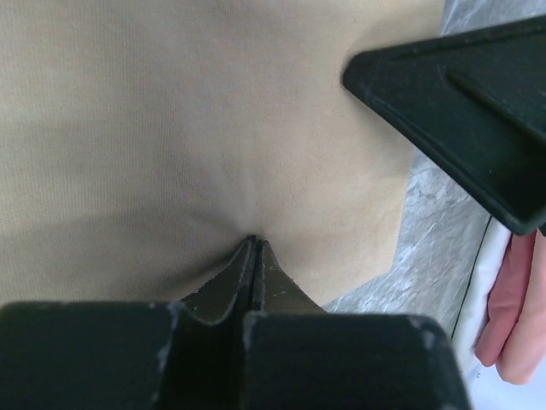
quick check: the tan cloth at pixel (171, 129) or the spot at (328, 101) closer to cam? The tan cloth at pixel (171, 129)
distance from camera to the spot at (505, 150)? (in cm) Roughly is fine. Approx. 10 cm
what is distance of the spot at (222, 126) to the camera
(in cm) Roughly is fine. Approx. 13 cm
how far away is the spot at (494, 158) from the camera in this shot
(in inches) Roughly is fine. Approx. 4 in
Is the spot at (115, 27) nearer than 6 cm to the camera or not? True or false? False
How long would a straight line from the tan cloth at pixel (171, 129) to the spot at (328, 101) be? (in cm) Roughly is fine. Approx. 8 cm
